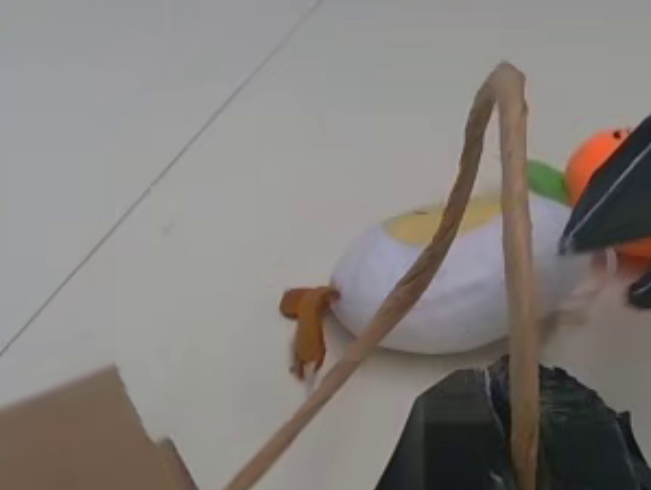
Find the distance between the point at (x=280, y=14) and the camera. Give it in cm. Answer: 58.0 cm
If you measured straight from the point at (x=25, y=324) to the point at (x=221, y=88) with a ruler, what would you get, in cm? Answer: 20.0 cm
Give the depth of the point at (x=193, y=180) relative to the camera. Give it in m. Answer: 0.426 m
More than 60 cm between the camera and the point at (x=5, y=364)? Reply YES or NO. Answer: NO
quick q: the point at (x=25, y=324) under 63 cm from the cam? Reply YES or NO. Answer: YES
